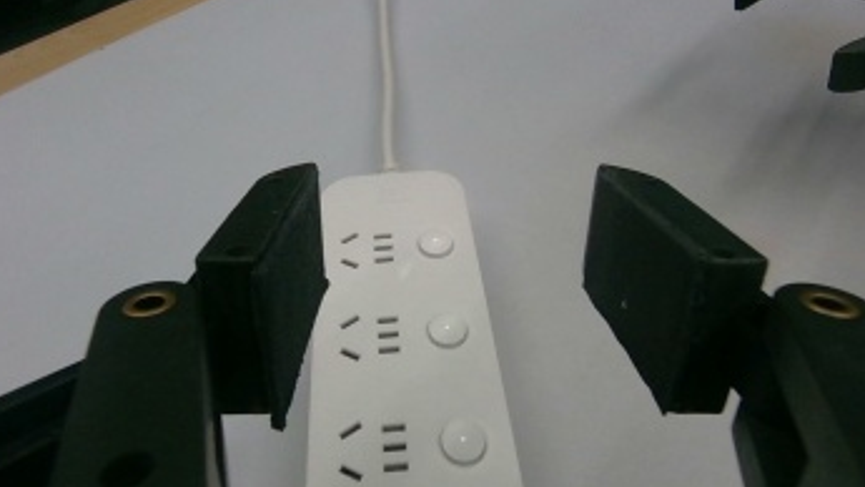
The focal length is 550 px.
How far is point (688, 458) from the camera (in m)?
0.20
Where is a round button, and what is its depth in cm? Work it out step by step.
Position in the image: (465, 440)
Edge pixels: (442, 441), (485, 441)
Apparent span = 485 − 442 = 43 px
Actual span ≈ 1.4 cm
Distance from the camera = focal length × actual span ÷ apparent span = 550 × 1.4 ÷ 43 = 17.9 cm
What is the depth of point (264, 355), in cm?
8.1
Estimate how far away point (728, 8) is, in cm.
42.4
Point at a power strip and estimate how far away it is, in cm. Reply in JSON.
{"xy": [412, 460], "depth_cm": 17.5}
